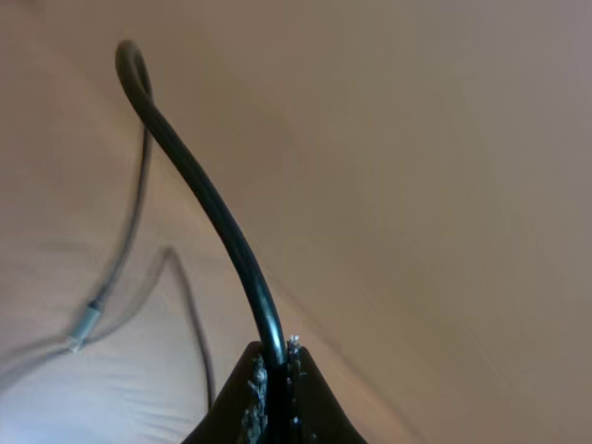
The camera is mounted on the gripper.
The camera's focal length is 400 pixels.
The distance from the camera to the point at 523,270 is 47.5 centimetres.
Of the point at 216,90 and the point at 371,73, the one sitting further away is the point at 216,90.
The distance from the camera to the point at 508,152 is 40.5 centimetres.
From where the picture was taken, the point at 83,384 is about 45.6 centimetres away.
